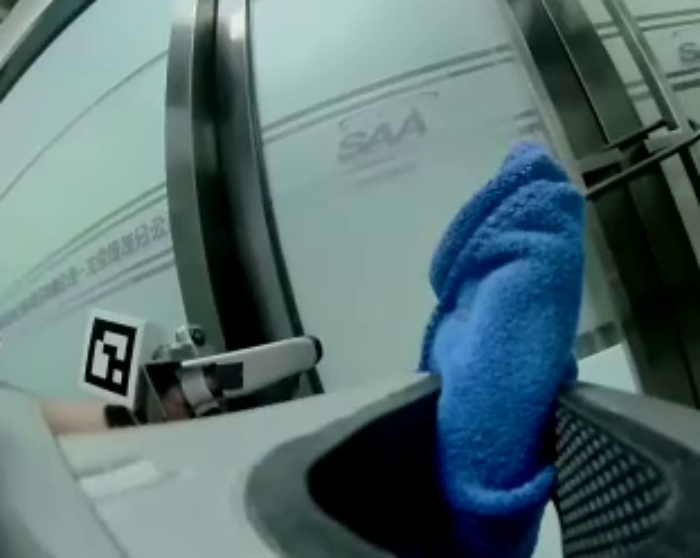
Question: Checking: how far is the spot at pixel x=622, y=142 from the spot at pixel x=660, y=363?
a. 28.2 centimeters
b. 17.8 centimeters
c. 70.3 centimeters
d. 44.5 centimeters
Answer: d. 44.5 centimeters

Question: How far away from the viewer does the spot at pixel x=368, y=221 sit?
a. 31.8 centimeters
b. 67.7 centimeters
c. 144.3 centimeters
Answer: b. 67.7 centimeters

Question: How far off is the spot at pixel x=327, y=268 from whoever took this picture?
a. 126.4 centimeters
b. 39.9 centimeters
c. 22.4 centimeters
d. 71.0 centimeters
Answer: d. 71.0 centimeters

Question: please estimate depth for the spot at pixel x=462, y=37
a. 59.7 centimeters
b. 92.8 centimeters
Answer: a. 59.7 centimeters

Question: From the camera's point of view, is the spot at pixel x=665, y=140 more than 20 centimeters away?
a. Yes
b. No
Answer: a. Yes

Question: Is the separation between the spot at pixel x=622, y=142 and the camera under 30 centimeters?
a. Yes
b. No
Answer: b. No

